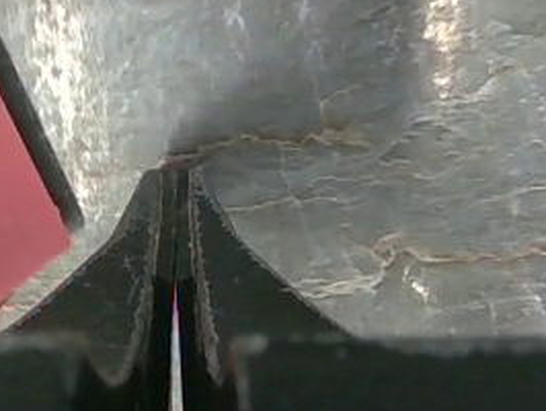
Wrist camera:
Query: Can you tell if point (x=208, y=218) is closer to the camera than point (x=210, y=56)? True or false?
Result: True.
Query: Checking: how far is point (x=237, y=105) from my camera right now? Answer in a sentence.
Result: From the viewpoint of this photo, point (x=237, y=105) is 14.7 cm away.
Query: Report the point-to-point distance between point (x=485, y=58) and point (x=210, y=56). Answer in a sentence.
Result: The vector from point (x=485, y=58) to point (x=210, y=56) has a length of 4.8 cm.
Query: How far away from the viewer does point (x=222, y=5) sit? Tell me briefly.
Result: Point (x=222, y=5) has a depth from the camera of 13.9 cm.
Query: Estimate the distance between the camera and point (x=499, y=105). Tell me briefly.
Result: The range from the camera to point (x=499, y=105) is 14.4 cm.
Query: Find the distance between point (x=512, y=235) and the camera. Tell me briefly.
Result: Point (x=512, y=235) lies at roughly 15.5 cm from the camera.
Query: Tell me how far it is between point (x=512, y=235) and point (x=208, y=218). Answer in a sentence.
Result: The segment joining point (x=512, y=235) and point (x=208, y=218) has a length of 6.4 cm.
